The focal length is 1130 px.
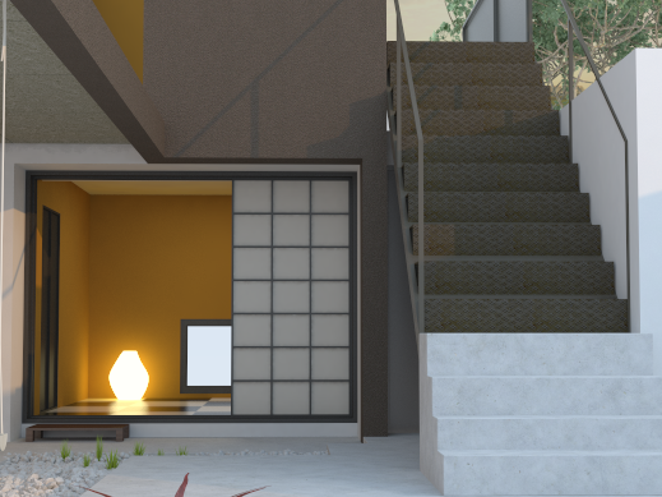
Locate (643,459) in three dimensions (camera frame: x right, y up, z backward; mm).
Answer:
(1418, -956, -5108)

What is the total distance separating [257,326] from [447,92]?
235 centimetres

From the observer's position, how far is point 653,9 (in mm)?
13925

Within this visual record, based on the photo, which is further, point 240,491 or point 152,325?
point 152,325

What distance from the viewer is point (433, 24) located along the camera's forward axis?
20.6 m

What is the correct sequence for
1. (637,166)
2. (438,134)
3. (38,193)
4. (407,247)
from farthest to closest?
(38,193)
(438,134)
(407,247)
(637,166)

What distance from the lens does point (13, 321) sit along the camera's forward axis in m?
8.27

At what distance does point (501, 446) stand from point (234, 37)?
159 inches

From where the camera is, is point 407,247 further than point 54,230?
No

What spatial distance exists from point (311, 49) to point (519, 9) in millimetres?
1983

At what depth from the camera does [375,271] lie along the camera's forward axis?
803cm

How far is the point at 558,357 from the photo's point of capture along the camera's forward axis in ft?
18.8

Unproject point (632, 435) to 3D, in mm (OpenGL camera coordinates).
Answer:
(1423, -881, -5321)

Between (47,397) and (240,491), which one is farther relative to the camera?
(47,397)

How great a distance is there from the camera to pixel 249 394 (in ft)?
28.6

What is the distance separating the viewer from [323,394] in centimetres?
872

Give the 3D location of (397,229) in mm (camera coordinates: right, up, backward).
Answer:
(499, 143, -8484)

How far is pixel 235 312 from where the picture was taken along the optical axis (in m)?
8.75

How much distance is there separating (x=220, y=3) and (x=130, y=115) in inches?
77.0

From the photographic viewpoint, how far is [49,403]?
374 inches

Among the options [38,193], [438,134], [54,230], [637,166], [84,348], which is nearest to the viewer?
[637,166]

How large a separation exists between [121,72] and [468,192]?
2344 mm

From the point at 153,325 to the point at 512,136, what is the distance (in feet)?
17.1
